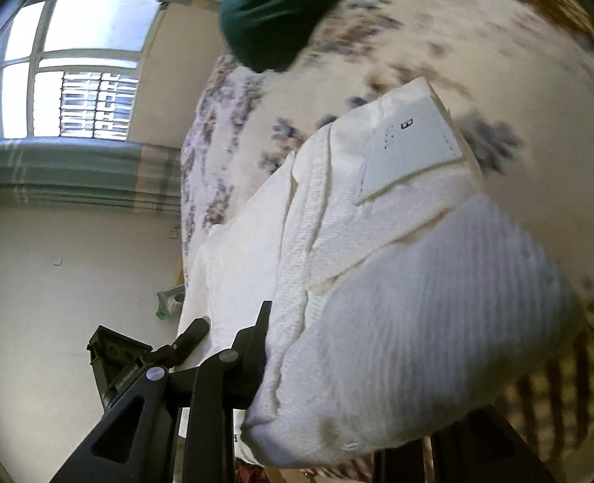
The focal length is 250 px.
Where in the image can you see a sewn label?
(412, 151)

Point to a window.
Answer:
(62, 67)

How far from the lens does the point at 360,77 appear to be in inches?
8.52

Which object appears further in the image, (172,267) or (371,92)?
(172,267)

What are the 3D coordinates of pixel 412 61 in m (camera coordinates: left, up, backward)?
(-0.109, 0.174, -0.168)

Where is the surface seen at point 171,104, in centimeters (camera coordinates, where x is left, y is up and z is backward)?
(88.9, 97.1, -136.9)

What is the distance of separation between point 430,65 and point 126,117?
1928 millimetres

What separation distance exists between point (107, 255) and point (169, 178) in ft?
2.896

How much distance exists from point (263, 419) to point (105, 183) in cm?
229.2

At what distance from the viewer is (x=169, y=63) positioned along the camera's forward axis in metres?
1.087

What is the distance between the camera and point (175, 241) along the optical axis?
7.162 ft

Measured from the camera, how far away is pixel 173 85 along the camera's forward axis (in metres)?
1.245

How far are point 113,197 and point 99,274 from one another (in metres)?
0.686

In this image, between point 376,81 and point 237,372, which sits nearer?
point 237,372

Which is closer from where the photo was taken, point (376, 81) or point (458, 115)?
point (458, 115)

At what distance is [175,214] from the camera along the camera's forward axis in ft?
7.542

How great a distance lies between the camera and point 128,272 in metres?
1.729

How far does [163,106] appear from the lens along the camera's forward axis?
1.356 meters

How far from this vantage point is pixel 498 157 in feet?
0.392
